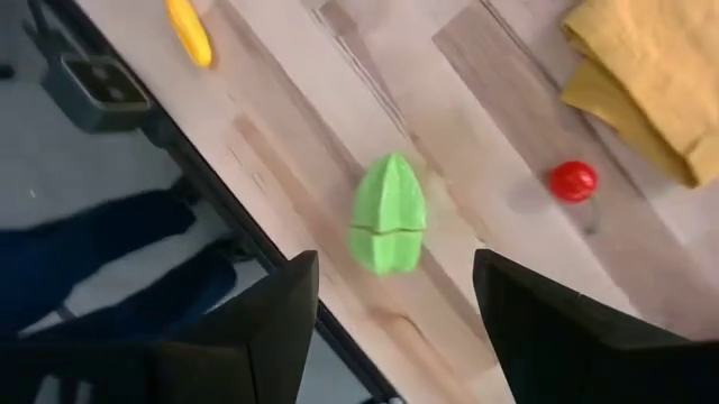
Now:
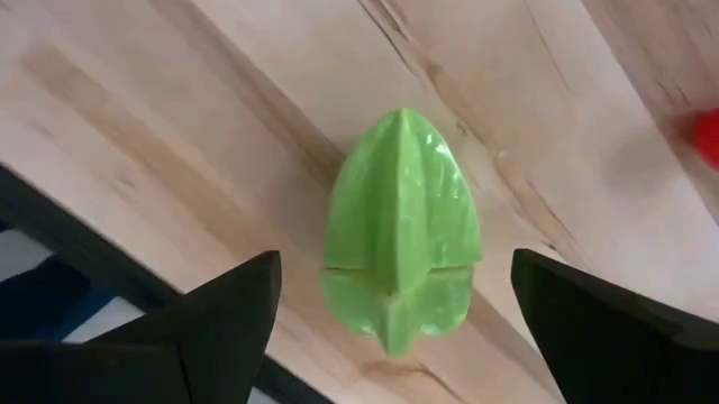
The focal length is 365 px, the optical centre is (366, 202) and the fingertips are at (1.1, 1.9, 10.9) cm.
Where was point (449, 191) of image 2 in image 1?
[410, 190]
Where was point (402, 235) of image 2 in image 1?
[383, 208]
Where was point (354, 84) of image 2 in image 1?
[375, 141]
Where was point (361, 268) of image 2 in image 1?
[366, 225]
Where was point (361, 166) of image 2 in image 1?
[370, 175]
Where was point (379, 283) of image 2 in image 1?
[373, 229]
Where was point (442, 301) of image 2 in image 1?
[404, 247]
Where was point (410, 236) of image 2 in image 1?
[388, 209]
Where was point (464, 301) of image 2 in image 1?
[415, 249]
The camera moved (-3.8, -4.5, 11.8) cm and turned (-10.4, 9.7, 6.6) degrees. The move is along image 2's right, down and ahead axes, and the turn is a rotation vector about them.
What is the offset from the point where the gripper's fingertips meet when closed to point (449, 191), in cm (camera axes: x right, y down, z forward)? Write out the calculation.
Same point in image 1: (410, 190)
Lens distortion: small
Without the rotation = (410, 190) rotated by (10.4, -9.7, -6.6) degrees = (343, 121)
Shift in x = 343 - 449 = -106 px
Pixels from centre = 343 - 366 = -23 px
Depth = (focal length · move right - pixels from centre · move ahead) / shift = (365 · (-3.8) - (-23) · 11.8) / (-106) = (-1387 - (-271.4)) / (-106) = -1115.6 / (-106) = 10.5 cm
Right of the camera = (x - centre x) · depth / focal length = (449 - 366) · 10.5 / 365 = 2.4 cm
Down from the camera = (y - centre y) · depth / focal length = (191 - 202) · 10.5 / 365 = -0.3 cm
From the fingertips = (right, down, depth) - fingertips = (2.4, -0.3, 10.5) - (1.1, 1.9, 10.9) = (1.3, -2.2, -0.4) cm
Would closing now pinch that exact spot? no
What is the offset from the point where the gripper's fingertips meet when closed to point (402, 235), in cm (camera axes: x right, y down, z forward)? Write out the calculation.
Same point in image 1: (383, 208)
Lens distortion: small
Without the rotation = (383, 208) rotated by (10.4, -9.7, -6.6) degrees = (317, 143)
Shift in y = 143 - 235 = -92 px
Pixels from centre = 143 - 202 = -59 px
Depth = (focal length · move down - pixels from centre · move ahead) / shift = (365 · (-4.5) - (-59) · 11.8) / (-92) = (-1642.5 - (-696.2)) / (-92) = -946.3 / (-92) = 10.3 cm
Right of the camera = (x - centre x) · depth / focal length = (402 - 366) · 10.3 / 365 = 1.0 cm
Down from the camera = (y - centre y) · depth / focal length = (235 - 202) · 10.3 / 365 = 0.9 cm
From the fingertips = (right, down, depth) - fingertips = (1.0, 0.9, 10.3) - (1.1, 1.9, 10.9) = (-0.1, -1.0, -0.6) cm
Would closing now pinch that exact spot? maybe
